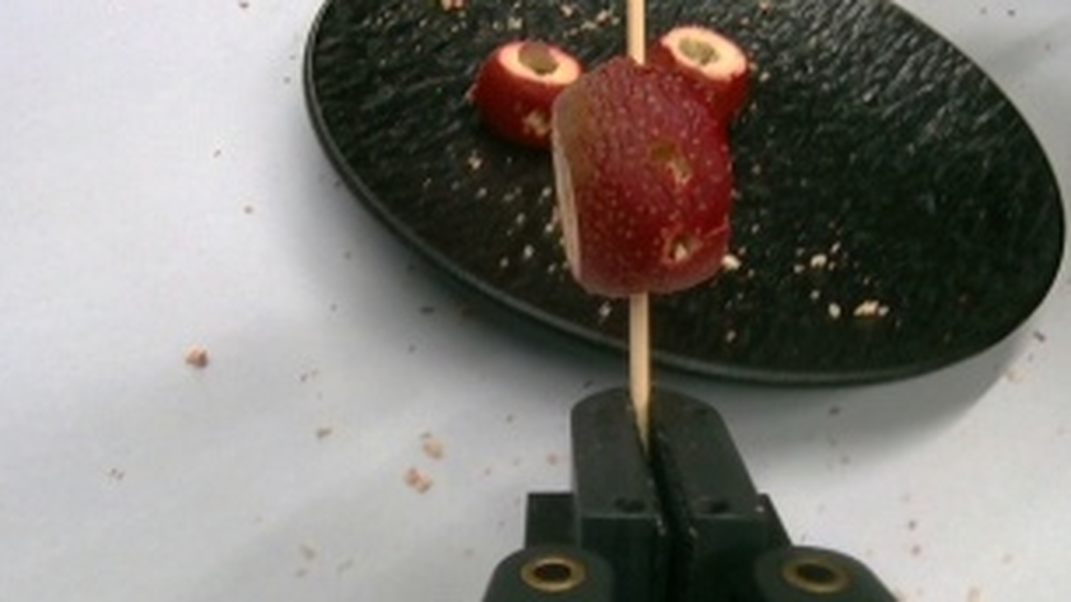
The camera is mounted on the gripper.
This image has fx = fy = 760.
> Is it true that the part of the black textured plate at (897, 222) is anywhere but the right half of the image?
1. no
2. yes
1. no
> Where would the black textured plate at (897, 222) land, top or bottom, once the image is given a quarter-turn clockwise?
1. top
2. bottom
2. bottom
